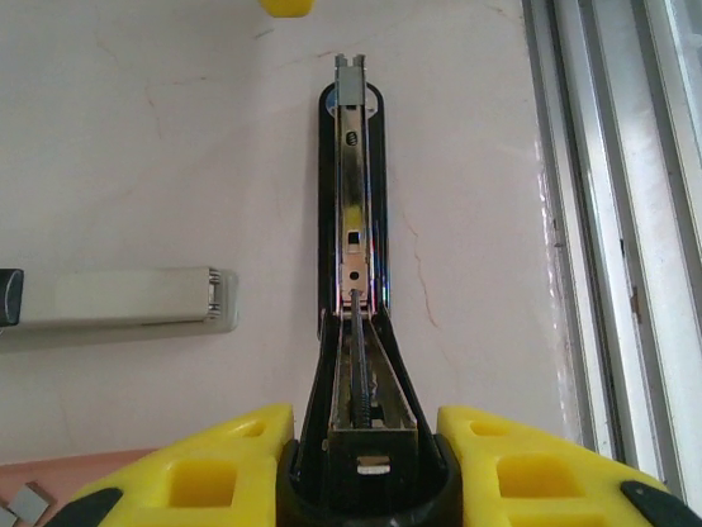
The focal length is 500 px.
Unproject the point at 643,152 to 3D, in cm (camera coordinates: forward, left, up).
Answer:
(26.0, -15.7, 6.0)

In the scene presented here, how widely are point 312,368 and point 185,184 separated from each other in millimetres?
126

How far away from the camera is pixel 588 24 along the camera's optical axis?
0.925ft

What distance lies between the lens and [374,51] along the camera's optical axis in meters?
0.29

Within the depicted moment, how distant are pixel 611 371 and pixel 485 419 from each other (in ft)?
0.61

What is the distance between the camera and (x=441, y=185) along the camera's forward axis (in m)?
0.27

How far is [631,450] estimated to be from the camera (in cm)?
22.7

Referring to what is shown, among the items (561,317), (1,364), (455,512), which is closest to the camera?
(455,512)

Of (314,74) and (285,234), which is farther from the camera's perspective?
(314,74)

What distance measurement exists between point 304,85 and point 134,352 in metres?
0.17

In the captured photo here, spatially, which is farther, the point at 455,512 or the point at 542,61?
the point at 542,61

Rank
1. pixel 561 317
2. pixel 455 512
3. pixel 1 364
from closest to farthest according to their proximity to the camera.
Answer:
1. pixel 455 512
2. pixel 561 317
3. pixel 1 364

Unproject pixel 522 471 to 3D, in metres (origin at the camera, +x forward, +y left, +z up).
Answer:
(0.072, -0.025, -0.030)

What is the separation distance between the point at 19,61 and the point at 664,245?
15.55 inches

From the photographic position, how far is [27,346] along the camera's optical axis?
26.8cm

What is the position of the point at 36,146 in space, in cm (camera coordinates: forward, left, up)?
(29.8, 18.8, 7.0)

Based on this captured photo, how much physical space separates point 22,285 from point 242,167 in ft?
0.40

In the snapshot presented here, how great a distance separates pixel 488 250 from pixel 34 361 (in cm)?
24.5

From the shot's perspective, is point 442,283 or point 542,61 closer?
point 442,283

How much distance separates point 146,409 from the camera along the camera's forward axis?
9.99 inches

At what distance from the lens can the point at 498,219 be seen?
0.26 meters

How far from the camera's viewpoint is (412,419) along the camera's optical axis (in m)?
0.09

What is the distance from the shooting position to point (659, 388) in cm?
23.2
